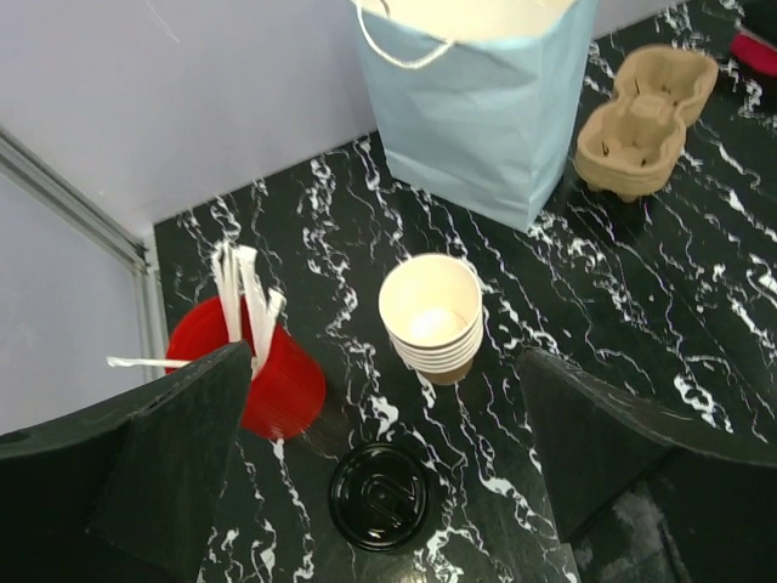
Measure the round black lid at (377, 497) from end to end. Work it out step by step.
Physical span ~ 8.4 cm
Endpoints: (329, 497), (427, 497)
Apparent span = 427 - 329 = 98 px
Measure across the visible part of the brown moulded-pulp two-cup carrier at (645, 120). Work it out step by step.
Physical span ~ 9.9 cm
Endpoints: (608, 102), (683, 139)
Apparent span = sqrt((683 - 608)**2 + (139 - 102)**2) = 84 px
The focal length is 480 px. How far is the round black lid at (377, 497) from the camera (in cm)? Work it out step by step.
Depth = focal length * physical span / apparent span = 480 * 8.4 / 98 = 41.1 cm
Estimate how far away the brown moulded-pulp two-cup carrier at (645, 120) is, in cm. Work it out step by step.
Depth = focal length * physical span / apparent span = 480 * 9.9 / 84 = 56.6 cm
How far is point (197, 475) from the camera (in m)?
0.111
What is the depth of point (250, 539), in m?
0.490
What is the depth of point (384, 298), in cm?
41.3
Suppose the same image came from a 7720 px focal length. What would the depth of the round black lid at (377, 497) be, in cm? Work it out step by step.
Depth = focal length * physical span / apparent span = 7720 * 8.4 / 98 = 661.7 cm
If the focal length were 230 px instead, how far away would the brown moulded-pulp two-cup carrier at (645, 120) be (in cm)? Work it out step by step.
Depth = focal length * physical span / apparent span = 230 * 9.9 / 84 = 27.1 cm
